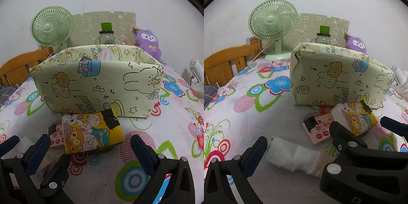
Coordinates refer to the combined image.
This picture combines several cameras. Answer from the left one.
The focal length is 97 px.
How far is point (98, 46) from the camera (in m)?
0.208
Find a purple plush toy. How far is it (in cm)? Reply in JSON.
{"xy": [149, 42], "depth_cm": 33.9}
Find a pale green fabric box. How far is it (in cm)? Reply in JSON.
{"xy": [99, 88], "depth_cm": 12.4}
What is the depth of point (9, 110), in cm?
22.6
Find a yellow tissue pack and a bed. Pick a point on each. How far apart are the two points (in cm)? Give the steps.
Yellow tissue pack: at (91, 133), depth ~ 11.3 cm
Bed: at (169, 128), depth ~ 12.7 cm
Offset across the image ~ 14.1 cm
Depth offset = 12.7 - 11.3 = 1.4 cm
Straight-line distance = sqrt(offset across the image**2 + depth offset**2) = sqrt(14.1**2 + 1.4**2) = 14.2 cm
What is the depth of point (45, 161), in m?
0.118
